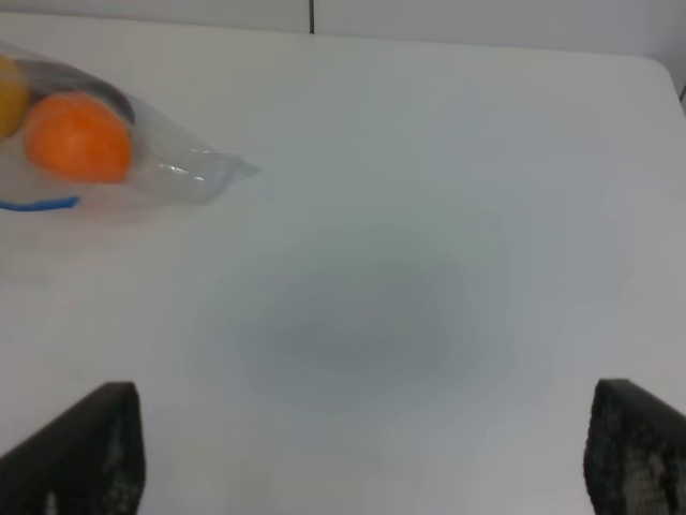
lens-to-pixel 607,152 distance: 581 millimetres
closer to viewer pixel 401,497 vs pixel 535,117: Pixel 401,497
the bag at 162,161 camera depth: 560 millimetres
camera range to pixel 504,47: 688 millimetres
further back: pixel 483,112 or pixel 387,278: Pixel 483,112
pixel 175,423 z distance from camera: 405 millimetres
